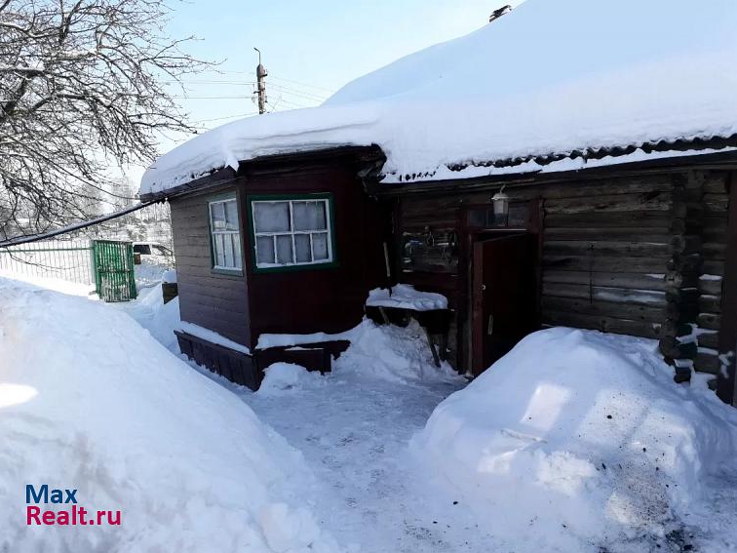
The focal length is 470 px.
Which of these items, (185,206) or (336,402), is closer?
(336,402)

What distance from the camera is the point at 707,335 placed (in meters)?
4.71

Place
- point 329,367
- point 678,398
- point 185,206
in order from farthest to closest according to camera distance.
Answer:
point 185,206 > point 329,367 > point 678,398

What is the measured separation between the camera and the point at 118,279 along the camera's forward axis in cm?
1791

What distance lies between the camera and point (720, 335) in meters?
4.62

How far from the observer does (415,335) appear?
758 cm

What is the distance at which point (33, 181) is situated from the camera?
602 centimetres

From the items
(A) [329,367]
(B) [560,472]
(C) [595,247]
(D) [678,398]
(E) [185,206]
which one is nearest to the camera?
(B) [560,472]

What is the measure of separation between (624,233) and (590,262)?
50 centimetres

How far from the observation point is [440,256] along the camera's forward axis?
730 centimetres

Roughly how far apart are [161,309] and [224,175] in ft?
25.0

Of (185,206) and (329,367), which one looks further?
(185,206)

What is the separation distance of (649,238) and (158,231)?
41201mm

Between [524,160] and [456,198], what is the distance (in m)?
1.74

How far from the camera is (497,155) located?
18.0 ft

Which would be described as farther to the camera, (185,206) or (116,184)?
(185,206)

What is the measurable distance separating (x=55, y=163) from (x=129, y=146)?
33.8 inches

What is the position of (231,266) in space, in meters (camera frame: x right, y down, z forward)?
(-2.19, -0.16, 7.60)

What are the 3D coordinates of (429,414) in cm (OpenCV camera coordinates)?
(74, 167, 570)

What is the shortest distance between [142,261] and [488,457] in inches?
1036

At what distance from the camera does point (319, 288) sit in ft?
24.5

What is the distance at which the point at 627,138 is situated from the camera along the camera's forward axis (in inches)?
177

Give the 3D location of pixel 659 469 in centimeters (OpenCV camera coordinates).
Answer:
(231, 153, 372)
